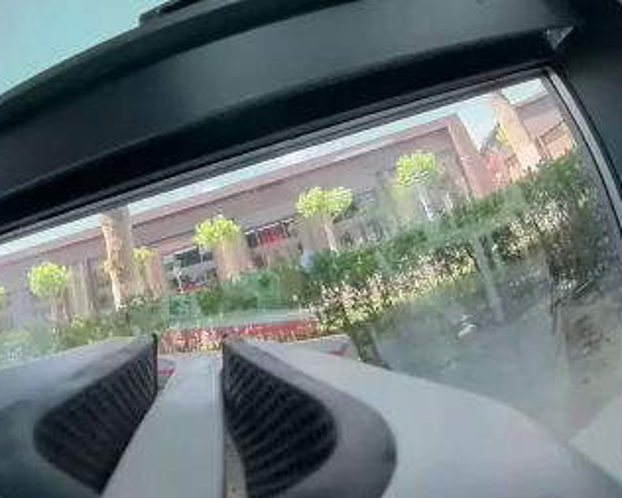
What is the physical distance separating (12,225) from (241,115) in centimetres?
23.5

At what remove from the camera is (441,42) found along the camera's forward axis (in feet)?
0.647

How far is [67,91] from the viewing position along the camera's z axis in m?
0.152

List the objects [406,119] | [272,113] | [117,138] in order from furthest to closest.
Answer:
[406,119]
[272,113]
[117,138]

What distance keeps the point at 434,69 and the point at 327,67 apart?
9.7cm

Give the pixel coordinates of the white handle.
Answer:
[174, 471]

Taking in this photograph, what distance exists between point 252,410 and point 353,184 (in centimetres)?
24.5

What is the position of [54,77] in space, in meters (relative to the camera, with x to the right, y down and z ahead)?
(-0.183, -0.127, 0.140)

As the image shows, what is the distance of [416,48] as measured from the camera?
0.635 ft

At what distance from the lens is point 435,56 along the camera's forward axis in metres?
0.199

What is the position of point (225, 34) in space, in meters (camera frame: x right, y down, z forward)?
(-0.051, -0.154, 0.175)

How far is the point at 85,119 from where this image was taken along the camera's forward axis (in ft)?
0.509

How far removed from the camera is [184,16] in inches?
6.13

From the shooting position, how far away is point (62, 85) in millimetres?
147

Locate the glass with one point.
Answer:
(449, 252)

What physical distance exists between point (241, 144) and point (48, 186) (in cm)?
15.9

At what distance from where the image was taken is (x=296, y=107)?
7.93 inches

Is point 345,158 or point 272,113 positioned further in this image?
point 345,158

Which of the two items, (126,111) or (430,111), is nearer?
(126,111)
